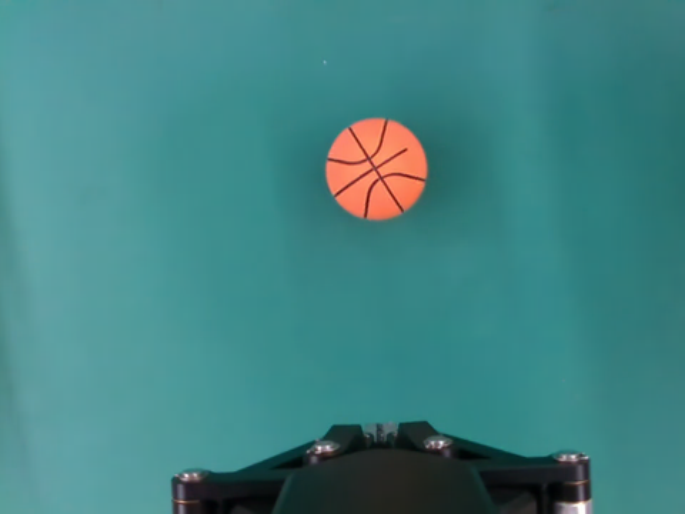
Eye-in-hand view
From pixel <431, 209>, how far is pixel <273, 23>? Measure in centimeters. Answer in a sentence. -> The distance of pixel <431, 209> from pixel <273, 23> is about 15.5 cm.
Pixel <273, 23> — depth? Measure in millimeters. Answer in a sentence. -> The range from the camera to pixel <273, 23> is 417 mm.
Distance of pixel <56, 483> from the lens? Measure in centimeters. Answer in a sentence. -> Measured from the camera, pixel <56, 483> is 46.6 cm away.
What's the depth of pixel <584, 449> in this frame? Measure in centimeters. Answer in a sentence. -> From the lens, pixel <584, 449> is about 42.5 cm away.
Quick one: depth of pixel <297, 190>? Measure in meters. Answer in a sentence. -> The estimated depth of pixel <297, 190> from the camera is 0.427 m.
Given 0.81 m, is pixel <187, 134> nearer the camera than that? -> Yes
